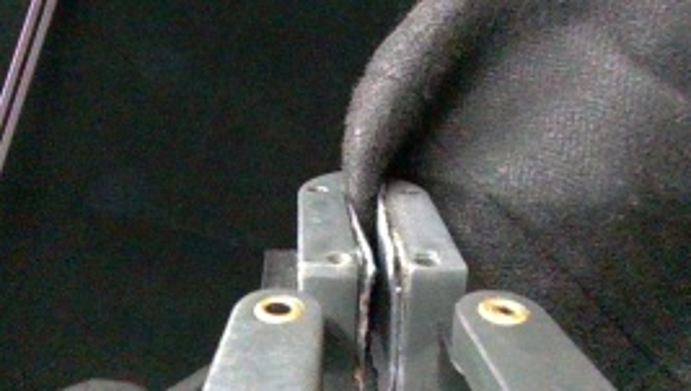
What's the distance to the spot at pixel <231, 47> from the camera position?
115.0cm

What's the distance to the spot at pixel <9, 262> from the camera position?
102.8cm

What's the distance to the spot at pixel <319, 133> from the camera position?
127.4cm

What's the distance to the spot at pixel <53, 110> from the camera position?
101.2cm

What's the distance to the spot at pixel <60, 327> from the camera position?
110.2cm

What's the distance to the spot at pixel <309, 81> from the camera position?
123.9cm

